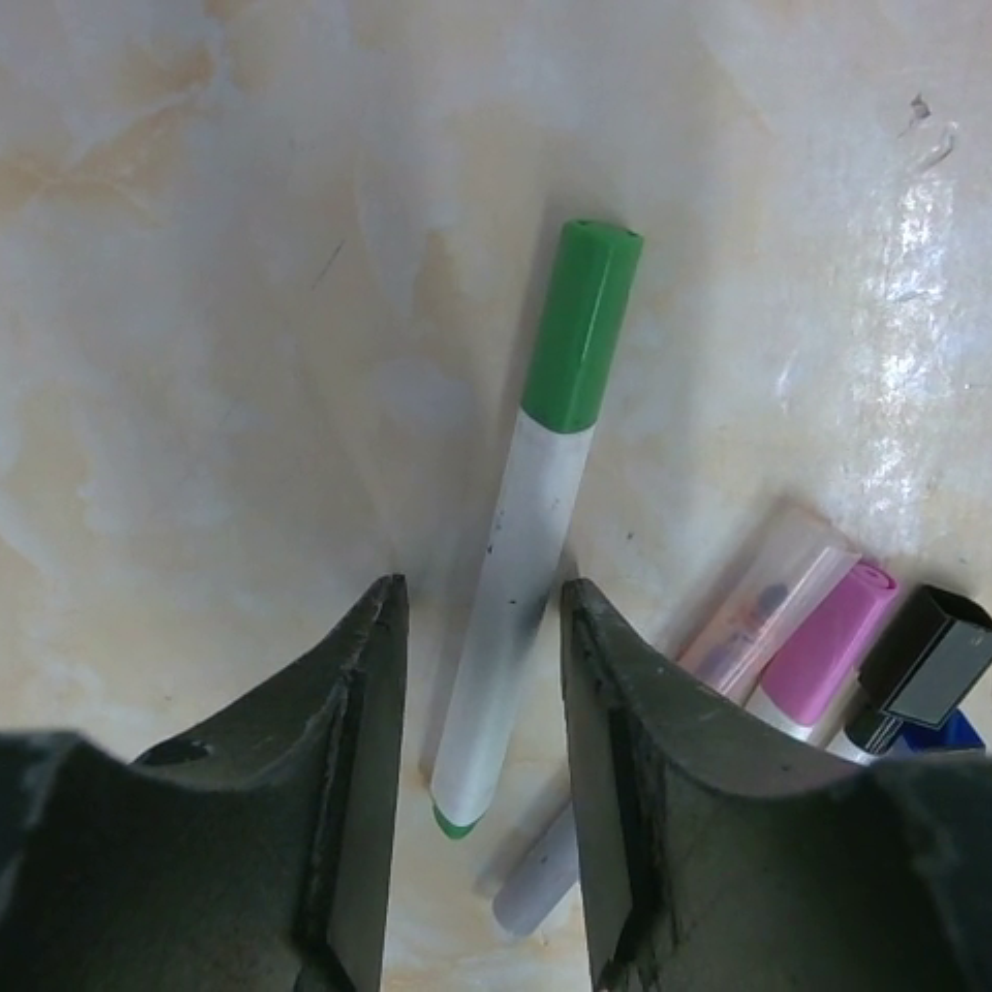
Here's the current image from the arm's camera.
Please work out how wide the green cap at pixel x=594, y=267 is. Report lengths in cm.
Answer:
1.1
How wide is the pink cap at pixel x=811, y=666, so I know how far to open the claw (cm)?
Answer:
1.1
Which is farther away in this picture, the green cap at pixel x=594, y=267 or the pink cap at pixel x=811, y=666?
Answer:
pink cap
